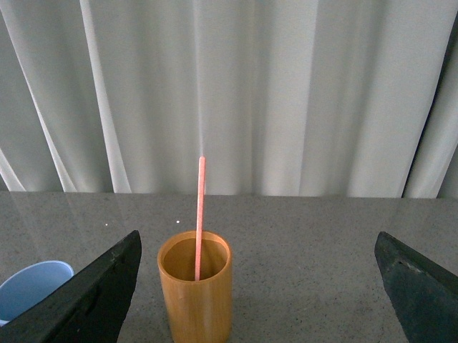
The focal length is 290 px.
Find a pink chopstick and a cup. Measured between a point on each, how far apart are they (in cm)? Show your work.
Pink chopstick: at (201, 187), depth ≈ 33.6 cm
Cup: at (199, 305), depth ≈ 29.5 cm
Gap in the image plane ≈ 12.1 cm
Depth gap = 33.6 - 29.5 = 4.1 cm
Distance = √(gap in the image plane² + depth gap²) = √(12.1² + 4.1²) = 12.8 cm
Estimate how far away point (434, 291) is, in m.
0.07
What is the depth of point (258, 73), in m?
0.53
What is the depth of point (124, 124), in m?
0.56
